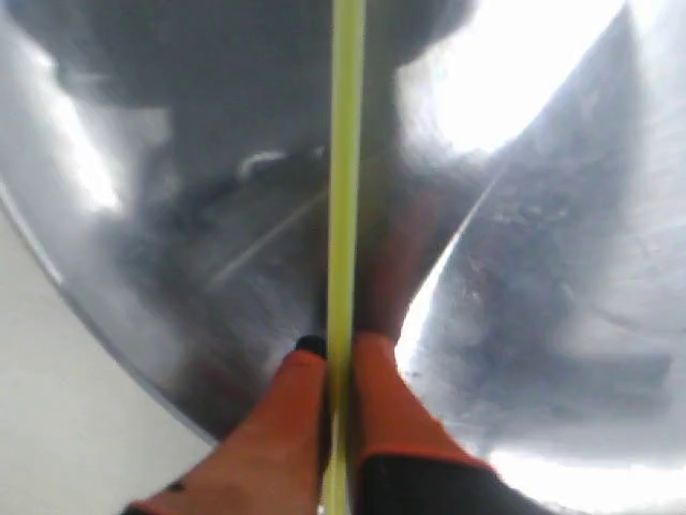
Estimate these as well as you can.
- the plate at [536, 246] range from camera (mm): 112
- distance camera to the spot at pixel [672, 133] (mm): 99
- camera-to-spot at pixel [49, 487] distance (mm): 172
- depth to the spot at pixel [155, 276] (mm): 124
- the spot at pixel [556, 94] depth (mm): 99
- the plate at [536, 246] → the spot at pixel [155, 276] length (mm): 86
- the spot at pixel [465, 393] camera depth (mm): 129
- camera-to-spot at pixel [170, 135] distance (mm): 112
